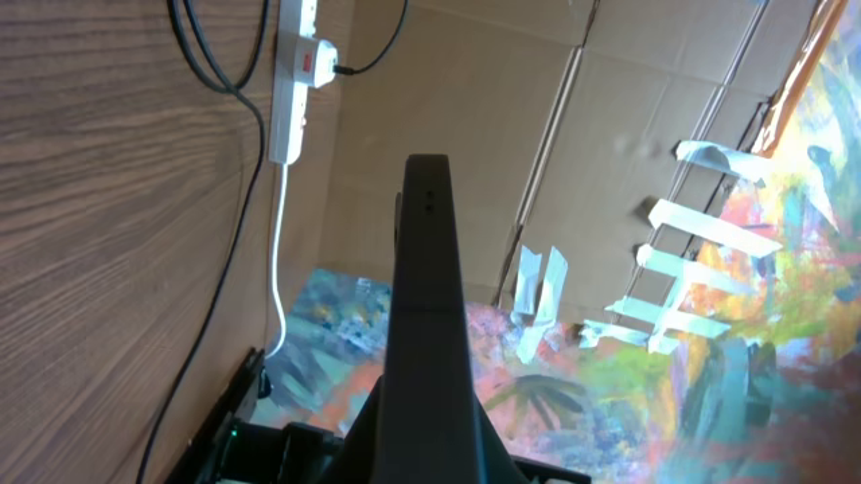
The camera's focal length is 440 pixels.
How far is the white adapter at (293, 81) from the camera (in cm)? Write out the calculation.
Physical size ≈ 5.7 cm
Opposite edges: (275, 80), (324, 84)
Apparent size = √((324 − 275)² + (84 − 80)²) = 49 px
Depth = focal length × physical size ÷ apparent size = 440 × 5.7 ÷ 49 = 51.2 cm
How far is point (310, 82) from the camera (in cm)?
48.2
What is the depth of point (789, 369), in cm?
116.0
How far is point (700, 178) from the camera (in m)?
0.964
